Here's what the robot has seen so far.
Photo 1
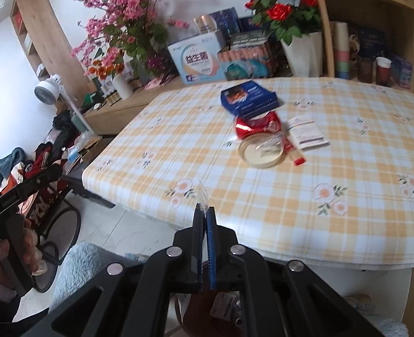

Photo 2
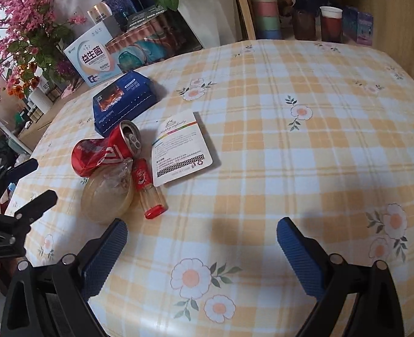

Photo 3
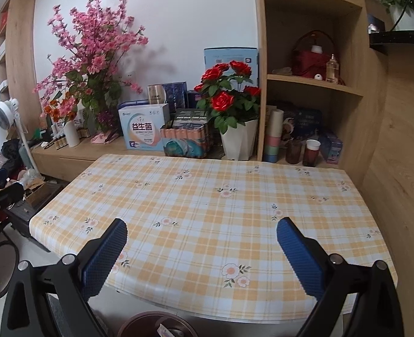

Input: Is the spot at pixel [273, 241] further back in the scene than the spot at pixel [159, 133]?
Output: No.
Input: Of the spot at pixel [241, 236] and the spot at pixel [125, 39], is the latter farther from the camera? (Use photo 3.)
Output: Yes.
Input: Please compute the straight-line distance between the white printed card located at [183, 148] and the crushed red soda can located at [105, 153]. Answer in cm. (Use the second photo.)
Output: 9.6
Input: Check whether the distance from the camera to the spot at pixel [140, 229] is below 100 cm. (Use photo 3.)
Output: Yes.
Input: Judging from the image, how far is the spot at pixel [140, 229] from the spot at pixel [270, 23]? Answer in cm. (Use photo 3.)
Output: 105.7
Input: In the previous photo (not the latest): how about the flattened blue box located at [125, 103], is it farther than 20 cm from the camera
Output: Yes.
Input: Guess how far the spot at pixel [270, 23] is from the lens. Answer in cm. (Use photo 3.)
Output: 69.6
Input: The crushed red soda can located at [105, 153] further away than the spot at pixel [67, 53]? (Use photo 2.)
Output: No.
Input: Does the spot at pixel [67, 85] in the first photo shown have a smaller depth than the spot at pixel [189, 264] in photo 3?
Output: No.
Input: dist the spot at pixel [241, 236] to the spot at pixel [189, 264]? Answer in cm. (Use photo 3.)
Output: 14.8
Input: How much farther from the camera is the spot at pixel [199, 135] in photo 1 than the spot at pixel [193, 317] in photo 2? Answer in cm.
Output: 36.6
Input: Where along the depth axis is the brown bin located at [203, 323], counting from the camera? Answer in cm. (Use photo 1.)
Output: 44.9
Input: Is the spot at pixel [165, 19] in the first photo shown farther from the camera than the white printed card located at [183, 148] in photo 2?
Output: Yes.
